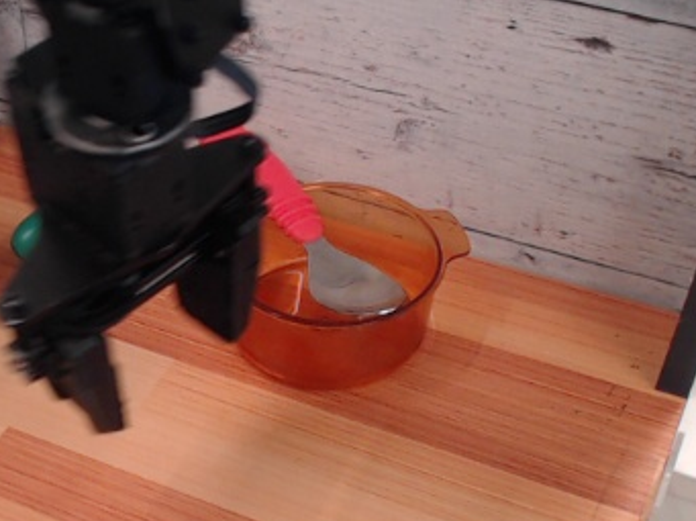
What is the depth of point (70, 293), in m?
0.351
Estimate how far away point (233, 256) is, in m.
0.389
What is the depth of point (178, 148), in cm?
34.4
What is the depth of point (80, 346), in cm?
35.8
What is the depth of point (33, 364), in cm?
36.2
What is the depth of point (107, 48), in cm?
30.6
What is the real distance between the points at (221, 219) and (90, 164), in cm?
6.5
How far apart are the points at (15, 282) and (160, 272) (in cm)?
5.1
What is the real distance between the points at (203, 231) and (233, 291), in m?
0.024
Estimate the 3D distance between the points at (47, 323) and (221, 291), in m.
0.073
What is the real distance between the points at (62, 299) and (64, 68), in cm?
6.5
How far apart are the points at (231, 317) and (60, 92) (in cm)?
11.2
